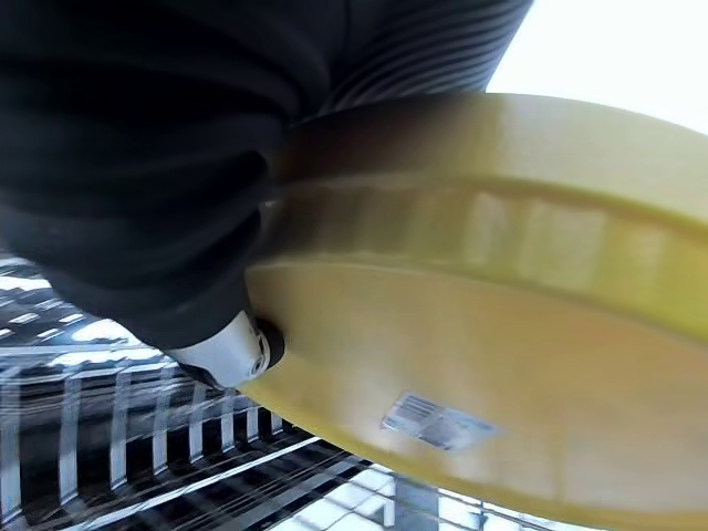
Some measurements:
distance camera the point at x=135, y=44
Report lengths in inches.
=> 1.6 inches
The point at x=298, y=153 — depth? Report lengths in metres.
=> 0.076 metres
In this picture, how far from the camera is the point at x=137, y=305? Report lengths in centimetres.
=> 6.8 centimetres
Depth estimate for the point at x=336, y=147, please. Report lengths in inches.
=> 2.8 inches
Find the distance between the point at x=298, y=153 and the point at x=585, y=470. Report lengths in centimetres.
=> 17.7 centimetres
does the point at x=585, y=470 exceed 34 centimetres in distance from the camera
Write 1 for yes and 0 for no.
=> 0
